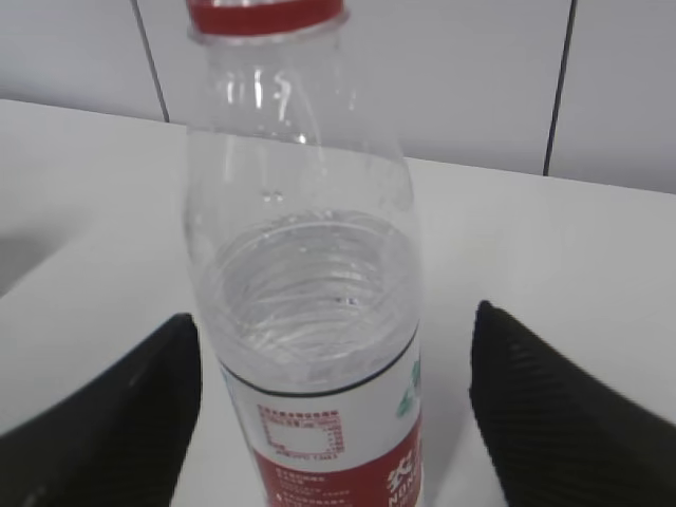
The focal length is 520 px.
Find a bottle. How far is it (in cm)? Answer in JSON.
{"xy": [339, 414], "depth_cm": 14.0}
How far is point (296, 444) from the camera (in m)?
0.147
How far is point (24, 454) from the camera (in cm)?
6.7
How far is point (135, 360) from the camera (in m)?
0.093
